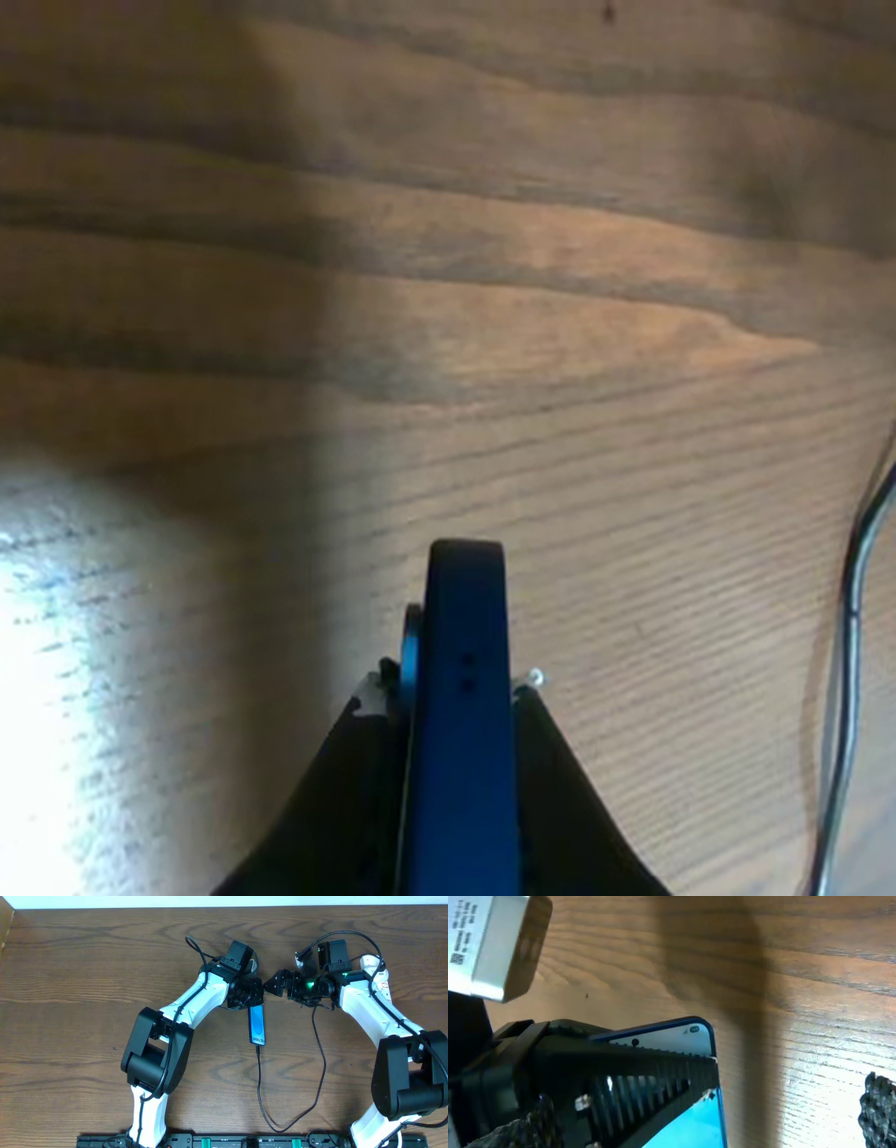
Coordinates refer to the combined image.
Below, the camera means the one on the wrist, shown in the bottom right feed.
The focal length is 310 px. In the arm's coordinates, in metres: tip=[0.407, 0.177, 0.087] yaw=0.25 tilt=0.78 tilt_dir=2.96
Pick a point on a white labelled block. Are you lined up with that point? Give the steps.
White labelled block: at (488, 933)
Where the gripper would land if lowered vertically: (818, 1054)
Offset right in the picture ≈ -0.061 m
Offset up in the picture ≈ 0.058 m
Picture right, in the arm's axes = (cos(yaw), sin(yaw)) = (cos(0.25), sin(0.25)) = (0.969, 0.247)
Picture up, in the arm's axes = (-sin(yaw), cos(yaw)) = (-0.247, 0.969)
Move = offset right × picture right + offset up × picture up = -0.061 × (0.969, 0.247) + 0.058 × (-0.247, 0.969) = (-0.073, 0.041) m
Target = tip + move = (0.407, 0.177) + (-0.073, 0.041) = (0.334, 0.218) m
Distance to move = √((-0.073)² + 0.041²) = 0.084 m
Lined up (within 0.02 m)? 0.084 ≥ 0.02, so no
